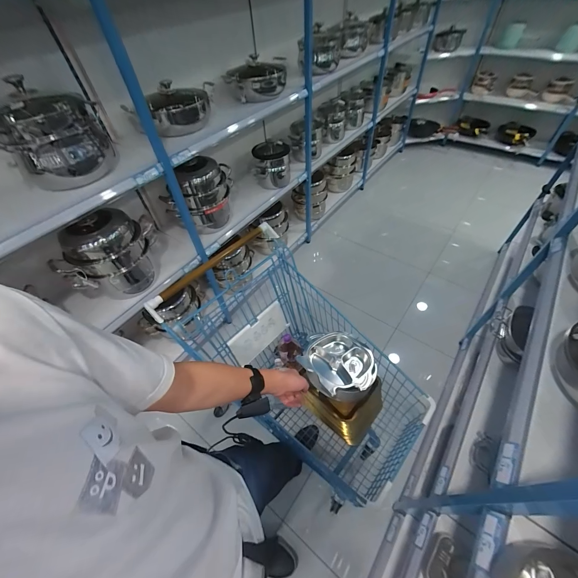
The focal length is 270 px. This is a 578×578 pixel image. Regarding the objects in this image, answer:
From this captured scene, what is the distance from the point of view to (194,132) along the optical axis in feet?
3.629

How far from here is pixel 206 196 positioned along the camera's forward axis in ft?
4.193

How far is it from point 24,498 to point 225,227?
4.574 feet

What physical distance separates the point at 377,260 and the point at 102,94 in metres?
2.026

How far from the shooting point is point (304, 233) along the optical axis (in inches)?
84.81

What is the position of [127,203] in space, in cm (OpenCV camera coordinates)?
(-77.9, -41.4, 130.5)

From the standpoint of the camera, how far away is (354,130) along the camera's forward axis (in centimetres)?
205.2

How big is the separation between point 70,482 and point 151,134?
1110 mm

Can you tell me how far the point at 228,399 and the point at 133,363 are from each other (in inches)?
10.48

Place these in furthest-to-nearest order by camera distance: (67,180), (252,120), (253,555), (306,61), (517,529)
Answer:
(306,61) > (252,120) > (67,180) > (517,529) > (253,555)

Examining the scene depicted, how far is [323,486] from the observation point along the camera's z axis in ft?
4.242

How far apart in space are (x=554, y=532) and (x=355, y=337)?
57.1 centimetres

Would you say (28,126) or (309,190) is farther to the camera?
(309,190)

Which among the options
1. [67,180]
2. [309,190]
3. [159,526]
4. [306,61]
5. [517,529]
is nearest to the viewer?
[159,526]

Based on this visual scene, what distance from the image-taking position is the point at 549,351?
0.703 m

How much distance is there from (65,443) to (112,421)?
48 millimetres

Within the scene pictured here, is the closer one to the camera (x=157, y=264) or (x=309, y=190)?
(x=157, y=264)

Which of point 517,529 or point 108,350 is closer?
point 108,350

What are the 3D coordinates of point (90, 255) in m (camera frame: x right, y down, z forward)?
(-0.730, -0.121, 0.994)

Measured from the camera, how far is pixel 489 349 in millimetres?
1098

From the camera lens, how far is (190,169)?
4.122 ft

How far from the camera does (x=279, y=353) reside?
1.143 meters

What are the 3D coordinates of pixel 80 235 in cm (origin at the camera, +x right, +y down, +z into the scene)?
(-73.4, -19.0, 95.4)
